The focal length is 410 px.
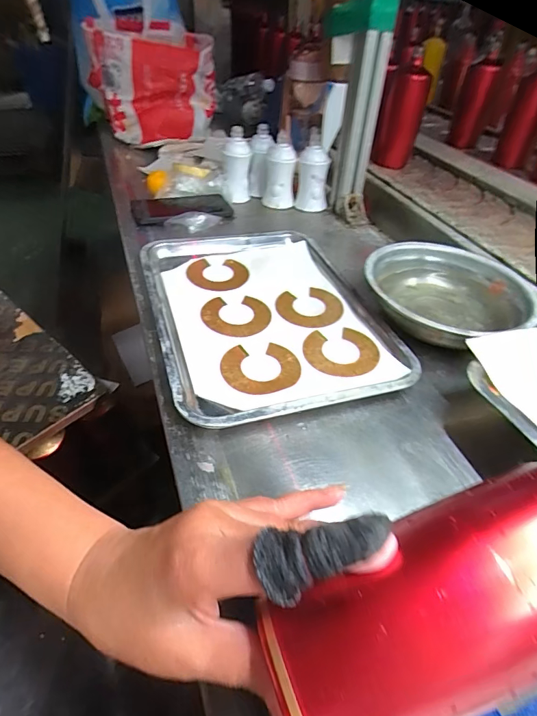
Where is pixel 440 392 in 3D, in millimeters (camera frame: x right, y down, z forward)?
(183, 37, 435)

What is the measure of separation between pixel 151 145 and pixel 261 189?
1.084ft

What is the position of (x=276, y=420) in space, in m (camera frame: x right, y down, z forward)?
(0.007, 0.059, 0.385)

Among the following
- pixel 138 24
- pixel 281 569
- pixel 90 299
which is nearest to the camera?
pixel 281 569

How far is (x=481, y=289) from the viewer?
1.794ft

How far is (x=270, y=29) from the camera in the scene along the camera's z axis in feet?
4.291

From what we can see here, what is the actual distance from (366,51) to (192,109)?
0.483 m

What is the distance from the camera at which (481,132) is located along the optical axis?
3.593 feet

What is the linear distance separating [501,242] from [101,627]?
717mm

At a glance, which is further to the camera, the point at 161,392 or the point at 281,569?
the point at 161,392

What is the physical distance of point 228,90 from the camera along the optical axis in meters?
1.182

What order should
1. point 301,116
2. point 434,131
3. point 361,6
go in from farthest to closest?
point 434,131, point 301,116, point 361,6

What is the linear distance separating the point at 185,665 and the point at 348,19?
0.780m

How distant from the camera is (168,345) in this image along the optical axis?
1.393ft

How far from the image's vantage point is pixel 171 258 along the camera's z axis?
0.590 metres

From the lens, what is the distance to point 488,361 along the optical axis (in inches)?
16.37

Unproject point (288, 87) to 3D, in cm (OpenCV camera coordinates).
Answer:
(3.7, -49.7, 75.3)

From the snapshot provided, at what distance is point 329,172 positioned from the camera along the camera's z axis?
734 mm

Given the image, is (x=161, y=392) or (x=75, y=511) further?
(x=161, y=392)

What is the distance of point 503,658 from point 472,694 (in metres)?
0.020

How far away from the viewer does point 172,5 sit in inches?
43.68

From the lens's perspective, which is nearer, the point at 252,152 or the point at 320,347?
the point at 320,347

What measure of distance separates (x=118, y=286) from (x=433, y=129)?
1.417 meters
